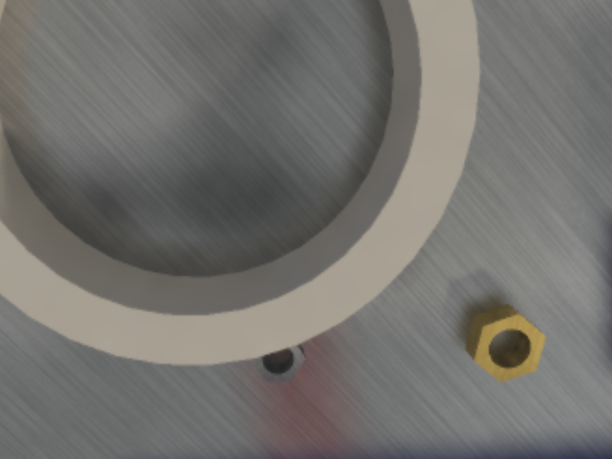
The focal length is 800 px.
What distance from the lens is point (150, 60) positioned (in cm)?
15.0

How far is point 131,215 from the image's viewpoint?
0.512 feet

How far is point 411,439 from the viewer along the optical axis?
172 millimetres

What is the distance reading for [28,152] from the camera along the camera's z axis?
0.497ft

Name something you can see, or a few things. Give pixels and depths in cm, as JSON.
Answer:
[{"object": "nut", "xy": [280, 370], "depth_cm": 16.2}]

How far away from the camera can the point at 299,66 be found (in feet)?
0.50

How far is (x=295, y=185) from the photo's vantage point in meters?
0.16

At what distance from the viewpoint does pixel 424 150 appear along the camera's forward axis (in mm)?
134
